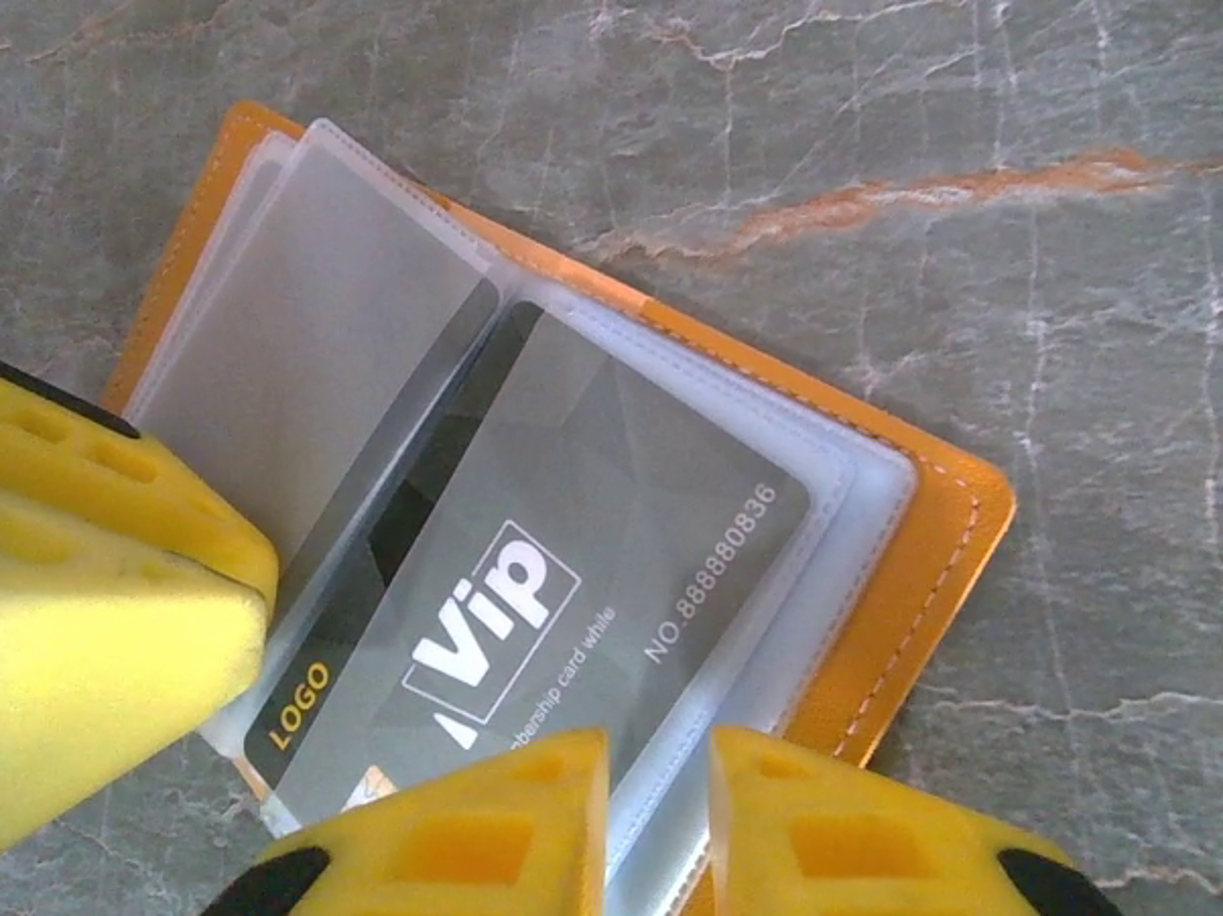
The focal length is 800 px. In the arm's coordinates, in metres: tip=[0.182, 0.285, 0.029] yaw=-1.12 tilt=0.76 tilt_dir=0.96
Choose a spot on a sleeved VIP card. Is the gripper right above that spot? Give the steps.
Sleeved VIP card: at (580, 533)
Where the gripper would land: (688, 754)
Gap right in the image ≈ -0.014 m
Gap up in the image ≈ 0.029 m
Image right, in the arm's axes = (cos(yaw), sin(yaw)) = (cos(-1.12), sin(-1.12)) = (0.436, -0.900)
Image up, in the arm's axes = (-sin(yaw), cos(yaw)) = (0.900, 0.436)
Move = gap right × image right + gap up × image up = -0.014 × (0.436, -0.900) + 0.029 × (0.900, 0.436) = (0.020, 0.025) m
Goal = tip + move = (0.182, 0.285) + (0.020, 0.025) = (0.202, 0.310) m
Length of the move = √(0.020² + 0.025²) = 0.032 m
Lined up (within 0.02 m)? 0.032 ≥ 0.02, so no
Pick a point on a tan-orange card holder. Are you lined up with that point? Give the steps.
Tan-orange card holder: at (955, 522)
Where the gripper would land: (688, 754)
Gap right in the image ≈ 0.034 m
Gap up in the image ≈ 0.028 m
Image right, in the arm's axes = (cos(yaw), sin(yaw)) = (cos(-1.12), sin(-1.12)) = (0.436, -0.900)
Image up, in the arm's axes = (-sin(yaw), cos(yaw)) = (0.900, 0.436)
Move = gap right × image right + gap up × image up = 0.034 × (0.436, -0.900) + 0.028 × (0.900, 0.436) = (0.040, -0.018) m
Goal = tip + move = (0.182, 0.285) + (0.040, -0.018) = (0.222, 0.267) m
Length of the move = √(0.040² + (-0.018)²) = 0.044 m
Lined up (within 0.02 m)? 0.044 ≥ 0.02, so no
